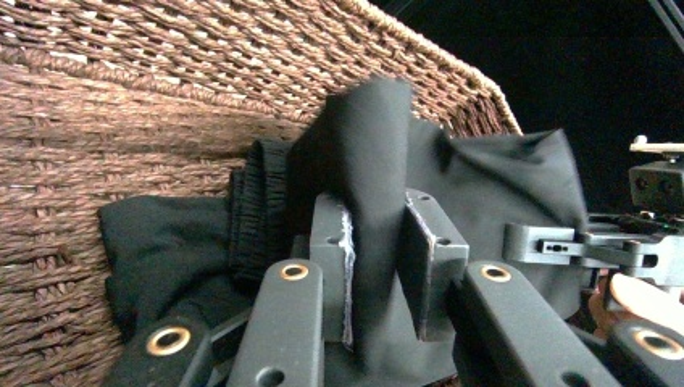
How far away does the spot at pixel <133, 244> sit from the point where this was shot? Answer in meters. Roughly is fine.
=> I'd say 0.17 metres.
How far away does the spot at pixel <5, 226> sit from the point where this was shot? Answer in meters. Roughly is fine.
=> I'd say 0.15 metres.
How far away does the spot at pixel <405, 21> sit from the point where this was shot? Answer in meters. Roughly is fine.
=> I'd say 1.48 metres.
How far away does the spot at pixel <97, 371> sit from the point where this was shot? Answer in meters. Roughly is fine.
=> I'd say 0.15 metres.
